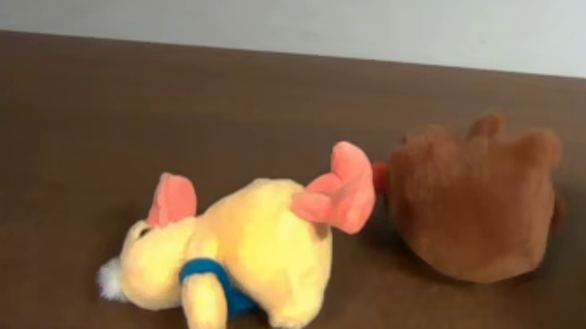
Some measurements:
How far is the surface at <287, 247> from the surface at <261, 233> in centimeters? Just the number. 1.5
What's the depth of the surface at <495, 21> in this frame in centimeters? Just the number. 59.1
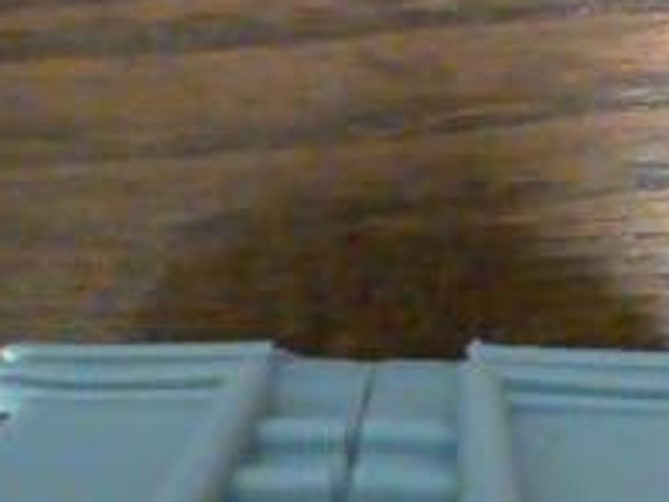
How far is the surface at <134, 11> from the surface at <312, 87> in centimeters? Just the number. 1.6
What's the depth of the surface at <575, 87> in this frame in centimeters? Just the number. 9.0
